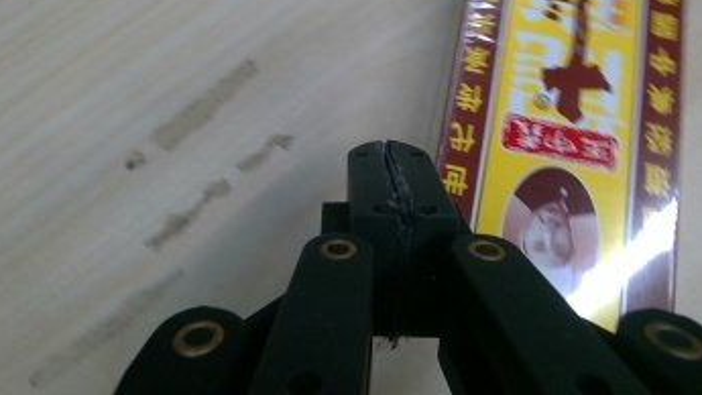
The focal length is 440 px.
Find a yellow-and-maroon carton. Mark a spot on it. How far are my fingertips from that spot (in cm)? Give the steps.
Where the fingertips would meet: pixel (383, 180), depth ≈ 11.4 cm
Yellow-and-maroon carton: pixel (556, 161), depth ≈ 12.0 cm
Forward = object depth - fingertip depth = 12.0 - 11.4 = 0.6 cm
Right of the fingertips ≈ 4.8 cm
Down from the fingertips ≈ -0.5 cm
Straight-line distance = sqrt(forward^2 + right^2 + down^2) = sqrt(0.6^2 + 4.8^2 + (-0.5)^2) = 4.9 cm
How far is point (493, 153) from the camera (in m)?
0.12
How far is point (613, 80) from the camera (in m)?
0.12
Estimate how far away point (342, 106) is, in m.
0.14
